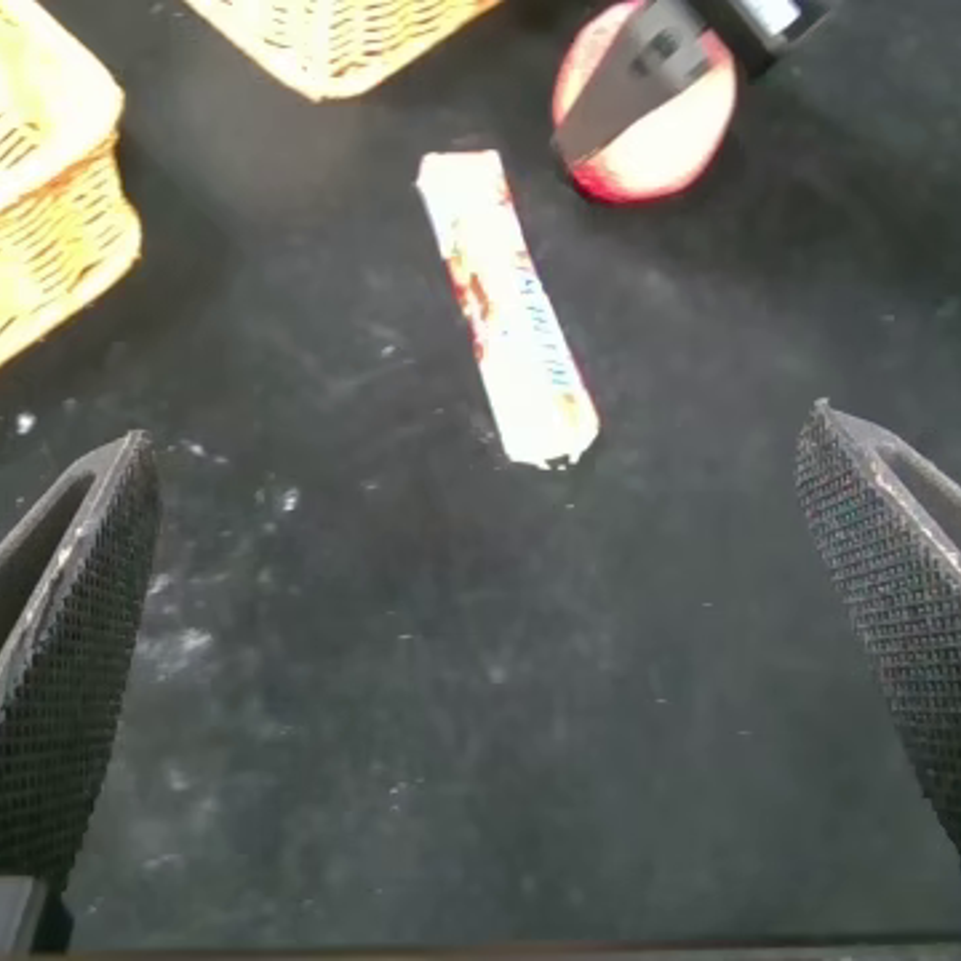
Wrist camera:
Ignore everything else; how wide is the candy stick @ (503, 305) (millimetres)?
31mm
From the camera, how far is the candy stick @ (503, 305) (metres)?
0.307m
